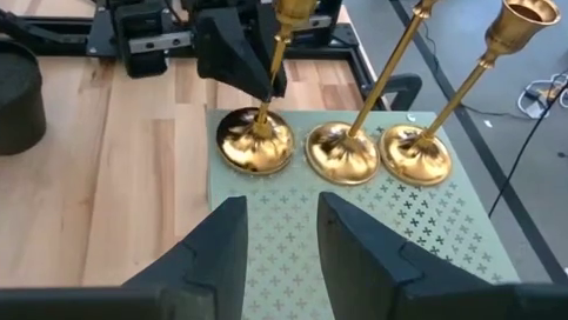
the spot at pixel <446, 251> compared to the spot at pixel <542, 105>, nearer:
spot at pixel <446, 251>
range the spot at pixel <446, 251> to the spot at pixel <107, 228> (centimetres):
34.1
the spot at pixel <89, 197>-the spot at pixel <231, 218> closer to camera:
spot at pixel <231, 218>
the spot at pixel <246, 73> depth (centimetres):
26.5
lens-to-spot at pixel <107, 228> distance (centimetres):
41.5
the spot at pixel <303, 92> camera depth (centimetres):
59.7
